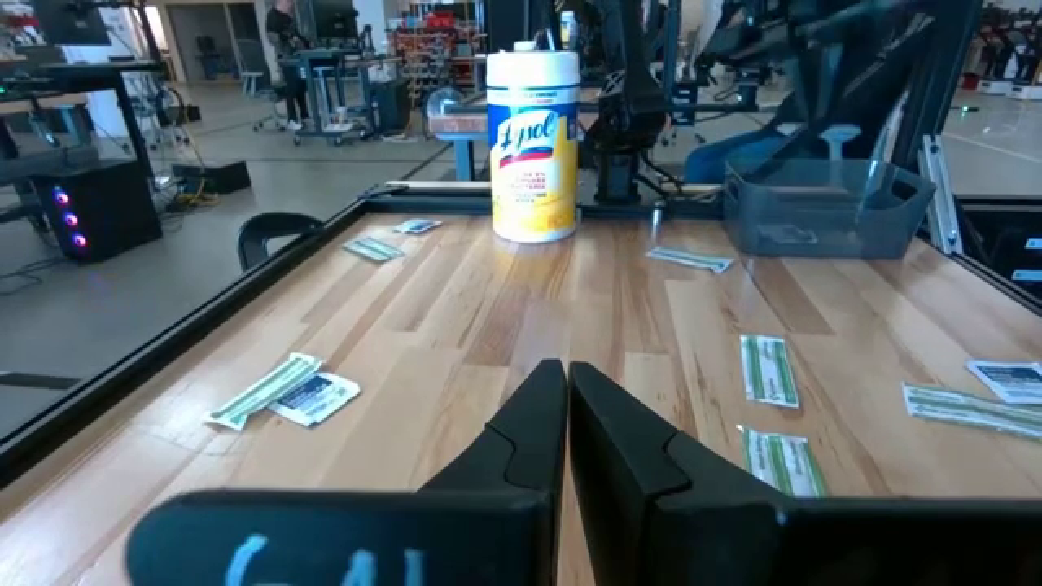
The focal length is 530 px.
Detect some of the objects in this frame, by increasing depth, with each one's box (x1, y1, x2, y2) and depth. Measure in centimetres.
1. green white packet: [739, 426, 827, 498], 31.1 cm
2. green white packet: [902, 383, 1042, 441], 35.5 cm
3. green white packet: [741, 335, 799, 409], 38.9 cm
4. green white packet: [204, 353, 322, 431], 41.2 cm
5. clear plastic bin: [723, 160, 935, 259], 54.8 cm
6. yellow Lysol wipes canister: [487, 42, 580, 243], 57.3 cm
7. green white packet: [646, 247, 734, 273], 57.7 cm
8. black chair: [238, 212, 322, 272], 63.1 cm
9. green white packet: [342, 238, 404, 262], 63.5 cm
10. black computer tower: [33, 160, 163, 262], 276.7 cm
11. black computer tower: [371, 78, 410, 133], 458.5 cm

